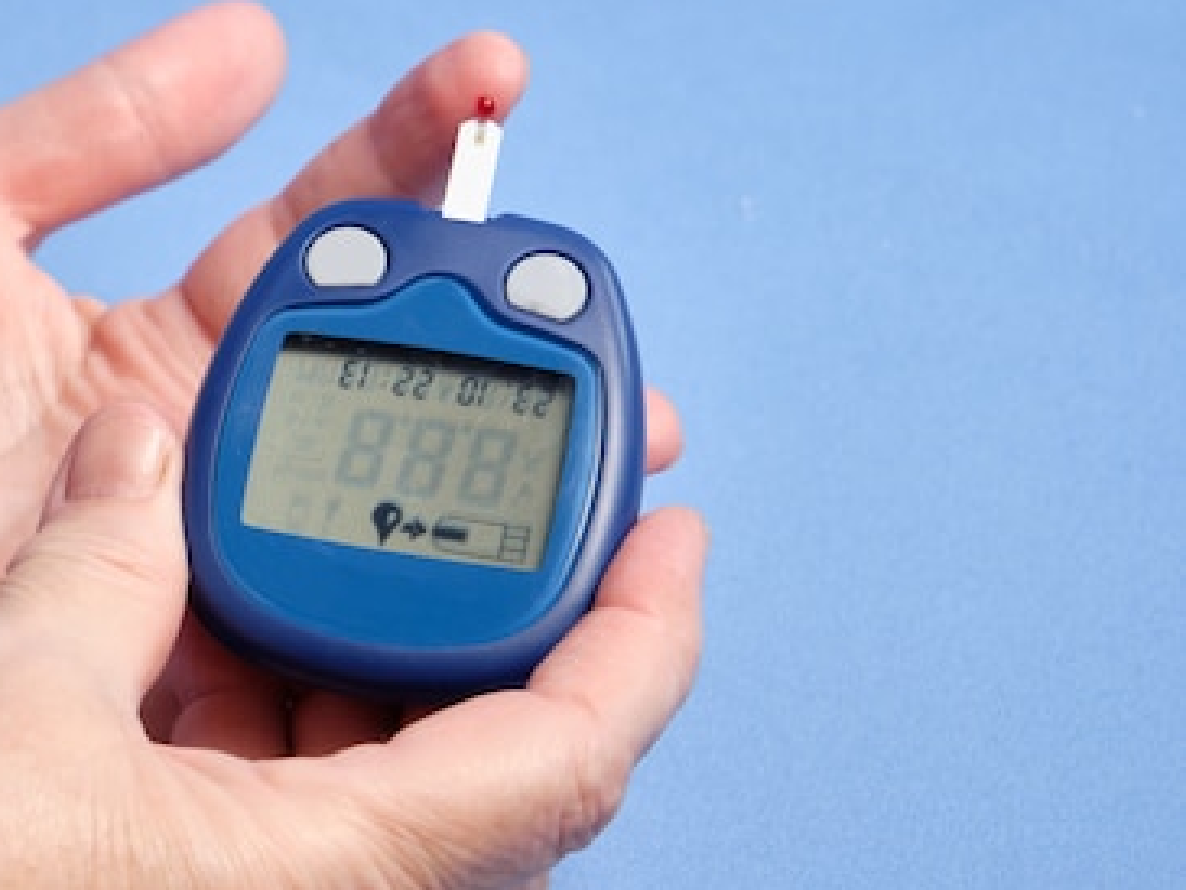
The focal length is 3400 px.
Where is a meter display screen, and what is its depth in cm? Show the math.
Position in the image: (411, 453)
Endpoints: (255, 433), (563, 466)
Span in the image = sqrt((563 - 255)^2 + (466 - 433)^2) = 310 px
True span ≈ 4.5 cm
Depth = focal length * true span / span in the image = 3400 * 4.5 / 310 = 49.4 cm
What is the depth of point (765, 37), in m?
0.71
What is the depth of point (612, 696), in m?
0.45
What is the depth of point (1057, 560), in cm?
59.8
